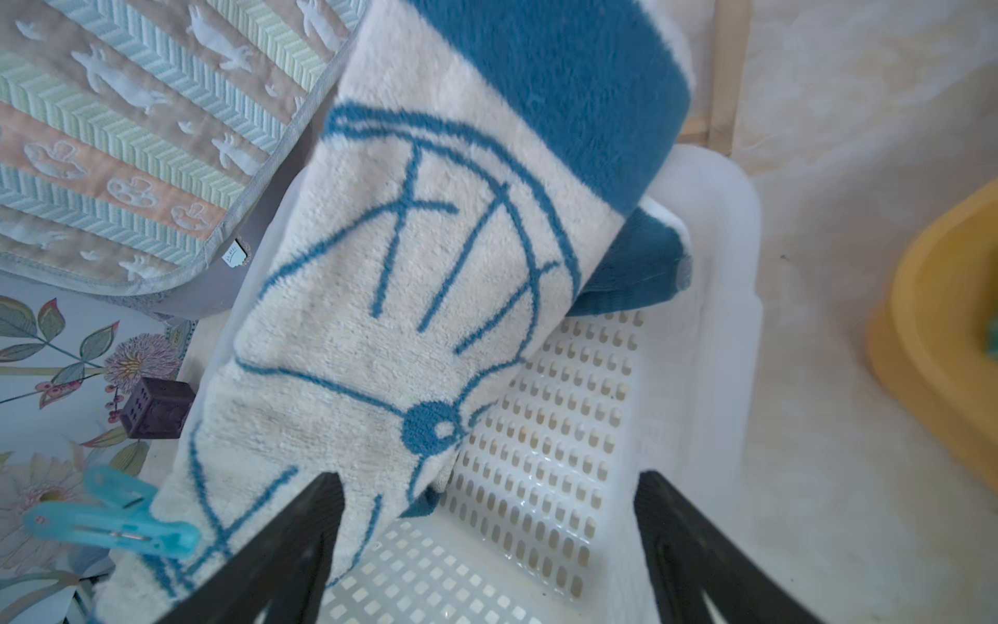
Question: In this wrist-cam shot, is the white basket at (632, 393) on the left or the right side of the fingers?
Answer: The white basket at (632, 393)? right.

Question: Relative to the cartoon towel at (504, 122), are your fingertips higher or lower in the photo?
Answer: The fingertips are lower in the photo.

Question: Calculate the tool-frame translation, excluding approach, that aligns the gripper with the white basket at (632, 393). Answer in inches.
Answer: In the tool frame, pointing the fingers straight at the white basket at (632, 393) calls for a shift of 3.7 inches to the right and 2.6 inches down.

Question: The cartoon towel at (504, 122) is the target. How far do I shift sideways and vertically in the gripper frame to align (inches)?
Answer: You'd move 0.2 inches to the right and 3.3 inches up.

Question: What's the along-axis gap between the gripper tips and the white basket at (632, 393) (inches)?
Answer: 4.7 inches.

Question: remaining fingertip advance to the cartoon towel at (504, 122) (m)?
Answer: 0.076 metres in the pointing direction.

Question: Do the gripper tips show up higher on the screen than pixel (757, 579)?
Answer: Yes.

